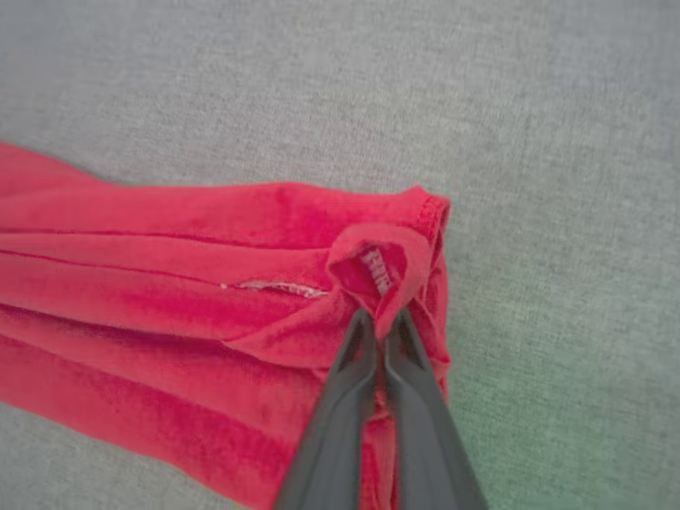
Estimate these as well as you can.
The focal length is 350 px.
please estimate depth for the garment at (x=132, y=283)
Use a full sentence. The garment at (x=132, y=283) appears at a camera distance of 142 mm.
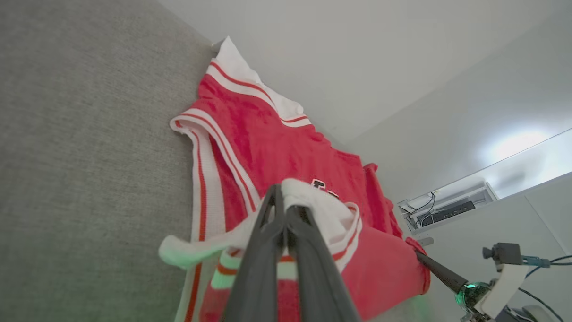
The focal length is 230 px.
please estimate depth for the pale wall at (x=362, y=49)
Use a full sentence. The pale wall at (x=362, y=49) appears at a camera distance of 516 mm.
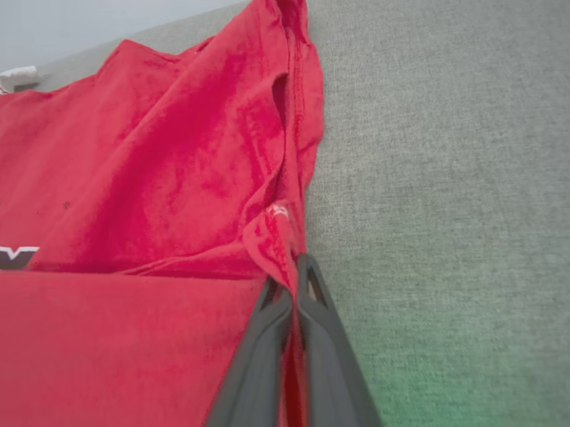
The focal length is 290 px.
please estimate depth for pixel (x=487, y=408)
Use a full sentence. Pixel (x=487, y=408) appears at a camera distance of 94 mm.
